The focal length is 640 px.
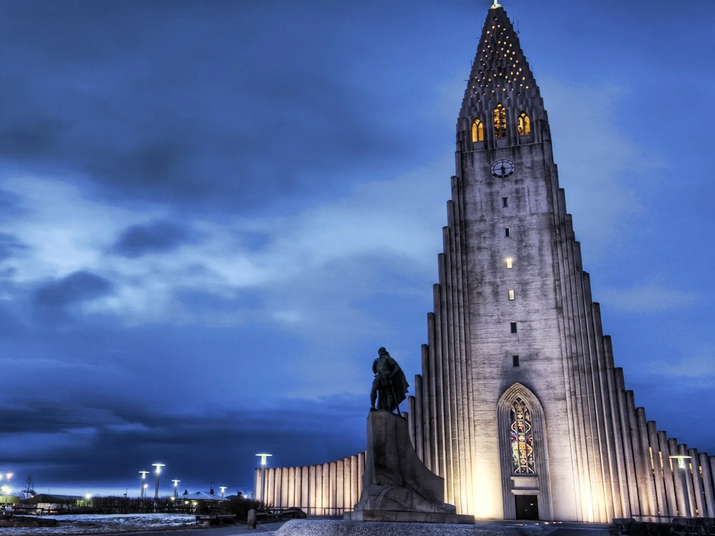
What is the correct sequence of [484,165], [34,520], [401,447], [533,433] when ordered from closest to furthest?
[401,447] → [34,520] → [533,433] → [484,165]

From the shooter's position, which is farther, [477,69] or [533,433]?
[477,69]

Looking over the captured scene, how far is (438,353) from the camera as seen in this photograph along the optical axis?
3827cm

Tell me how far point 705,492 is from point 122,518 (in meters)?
29.0

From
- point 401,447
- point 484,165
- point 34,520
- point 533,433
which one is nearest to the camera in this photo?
point 401,447

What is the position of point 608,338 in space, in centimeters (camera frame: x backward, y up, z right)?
(-3635, -407, 1453)

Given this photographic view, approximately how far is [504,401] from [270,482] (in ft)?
51.0

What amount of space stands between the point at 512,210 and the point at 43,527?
3063 centimetres

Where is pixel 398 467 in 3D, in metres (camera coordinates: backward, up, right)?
(-16.58, -5.19, 1.07)

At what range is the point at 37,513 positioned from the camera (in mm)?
33021

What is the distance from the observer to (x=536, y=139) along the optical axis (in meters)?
42.5

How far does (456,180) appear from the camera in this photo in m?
42.4

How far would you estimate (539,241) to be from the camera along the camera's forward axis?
1559 inches

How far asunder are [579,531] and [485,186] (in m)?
25.2

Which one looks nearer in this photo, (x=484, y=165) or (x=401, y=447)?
(x=401, y=447)

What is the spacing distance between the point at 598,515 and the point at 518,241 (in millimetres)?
16437

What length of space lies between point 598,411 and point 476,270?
36.1 feet

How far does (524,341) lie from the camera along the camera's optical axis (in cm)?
3778

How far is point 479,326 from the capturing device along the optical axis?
38792 mm

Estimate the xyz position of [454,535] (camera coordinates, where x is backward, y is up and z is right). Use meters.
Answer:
(-11.63, -4.91, 1.77)

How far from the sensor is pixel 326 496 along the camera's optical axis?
38418mm

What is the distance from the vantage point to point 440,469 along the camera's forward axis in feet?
118
